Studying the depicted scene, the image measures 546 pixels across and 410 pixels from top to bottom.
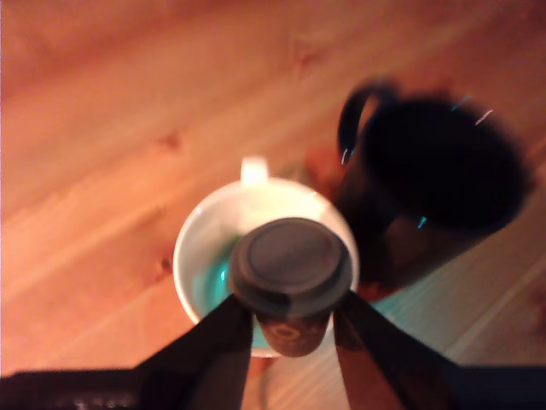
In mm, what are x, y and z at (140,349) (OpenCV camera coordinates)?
(-76, 84, 225)

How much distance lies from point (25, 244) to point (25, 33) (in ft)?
0.65

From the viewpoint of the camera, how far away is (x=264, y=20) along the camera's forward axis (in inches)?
14.30

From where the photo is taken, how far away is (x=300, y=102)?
1.053 feet

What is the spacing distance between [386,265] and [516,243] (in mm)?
124

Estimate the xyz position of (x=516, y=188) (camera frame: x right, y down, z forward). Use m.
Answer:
(0.117, -0.008, 0.187)

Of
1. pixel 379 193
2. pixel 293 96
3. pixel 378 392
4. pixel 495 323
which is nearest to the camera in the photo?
pixel 378 392

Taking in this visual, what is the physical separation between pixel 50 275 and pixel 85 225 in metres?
0.04

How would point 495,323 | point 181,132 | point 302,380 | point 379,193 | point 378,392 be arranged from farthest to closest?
1. point 181,132
2. point 495,323
3. point 302,380
4. point 379,193
5. point 378,392

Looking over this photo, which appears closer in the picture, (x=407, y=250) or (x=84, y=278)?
(x=407, y=250)

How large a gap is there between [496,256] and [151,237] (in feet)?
0.78

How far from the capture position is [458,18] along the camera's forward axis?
0.39m

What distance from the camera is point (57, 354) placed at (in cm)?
22.0

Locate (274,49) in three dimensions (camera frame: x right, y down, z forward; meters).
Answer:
(0.002, -0.138, 0.347)

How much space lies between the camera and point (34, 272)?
24.0cm

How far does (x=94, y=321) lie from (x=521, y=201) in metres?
0.24

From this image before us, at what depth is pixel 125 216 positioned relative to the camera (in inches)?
10.30

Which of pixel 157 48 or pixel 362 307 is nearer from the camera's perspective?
pixel 362 307

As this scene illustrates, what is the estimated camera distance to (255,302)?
0.344 ft

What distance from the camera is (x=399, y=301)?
0.825 ft

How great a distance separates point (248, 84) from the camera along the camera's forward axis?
32.5 centimetres

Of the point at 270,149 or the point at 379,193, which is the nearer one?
the point at 379,193

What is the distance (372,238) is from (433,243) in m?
0.04
